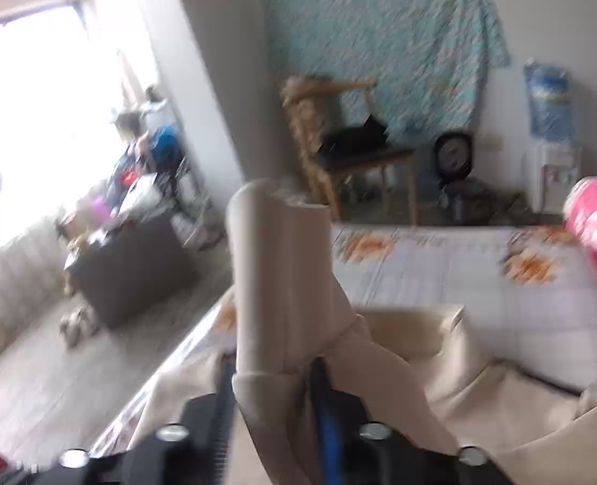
the point at (x=396, y=52) camera range	1.57 m
the point at (x=491, y=51) camera range	1.32 m
the point at (x=80, y=234) camera range	1.42 m
the point at (x=167, y=122) camera range	2.16 m
